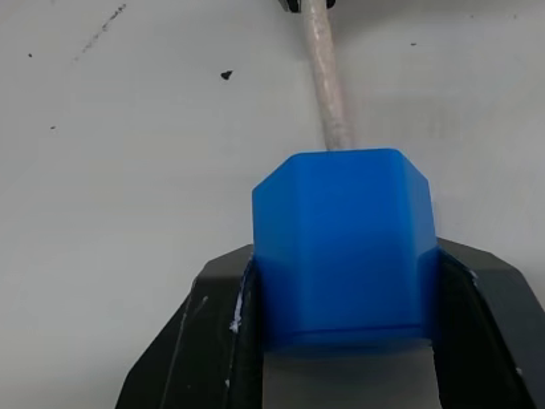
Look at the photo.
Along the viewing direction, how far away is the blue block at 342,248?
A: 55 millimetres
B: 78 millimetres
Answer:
B: 78 millimetres
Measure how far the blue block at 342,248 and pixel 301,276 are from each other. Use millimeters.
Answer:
7 millimetres
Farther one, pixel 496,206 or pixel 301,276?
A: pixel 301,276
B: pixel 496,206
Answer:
B: pixel 496,206
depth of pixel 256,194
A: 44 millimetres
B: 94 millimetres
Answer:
B: 94 millimetres
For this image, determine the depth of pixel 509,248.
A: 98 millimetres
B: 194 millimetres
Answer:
A: 98 millimetres
